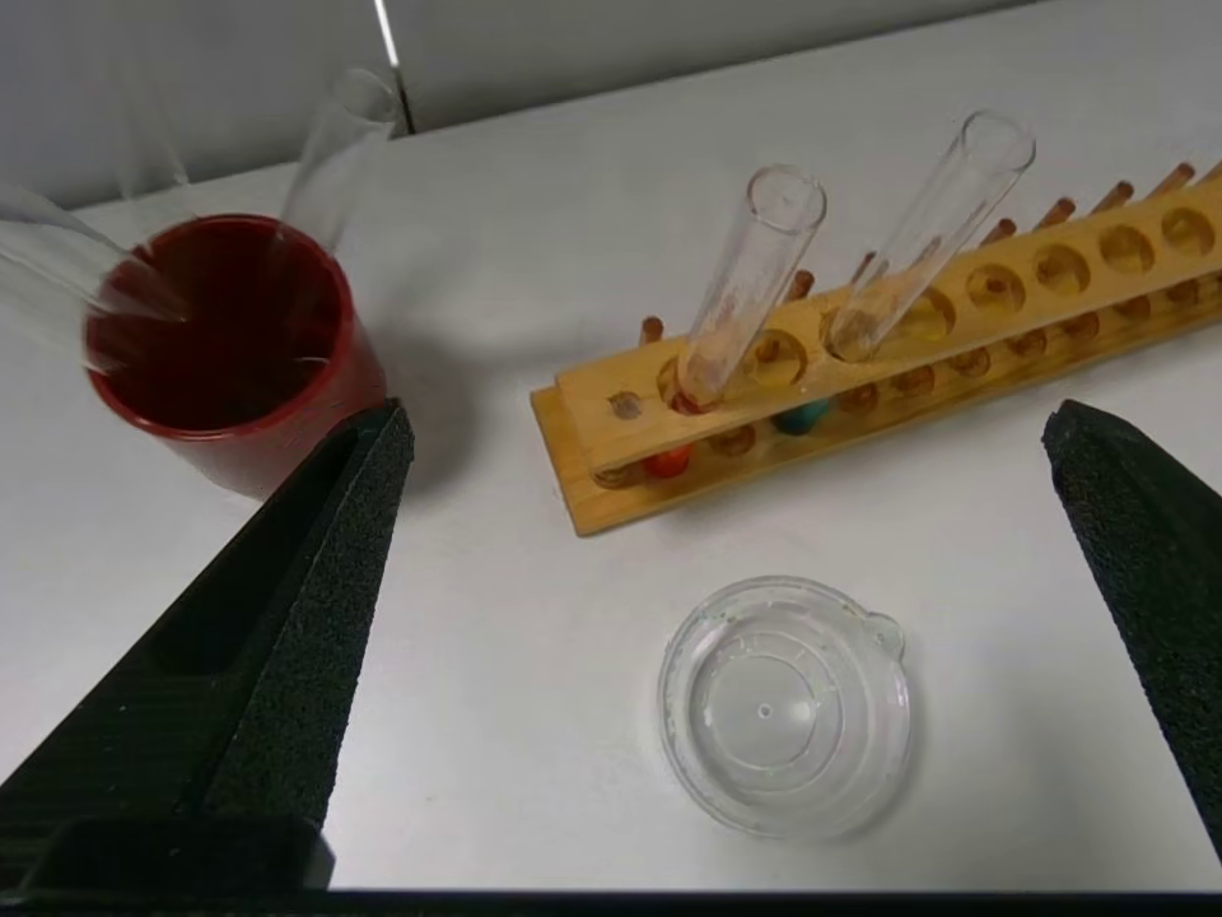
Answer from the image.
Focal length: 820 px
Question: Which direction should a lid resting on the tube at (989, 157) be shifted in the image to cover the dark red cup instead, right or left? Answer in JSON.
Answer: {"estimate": "left"}

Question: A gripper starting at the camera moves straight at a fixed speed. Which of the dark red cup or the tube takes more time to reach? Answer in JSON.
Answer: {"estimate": "the dark red cup"}

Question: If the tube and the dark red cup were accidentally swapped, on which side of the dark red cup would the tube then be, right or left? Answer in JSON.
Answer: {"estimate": "left"}

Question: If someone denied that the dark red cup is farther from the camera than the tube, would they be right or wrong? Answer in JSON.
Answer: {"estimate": "wrong"}

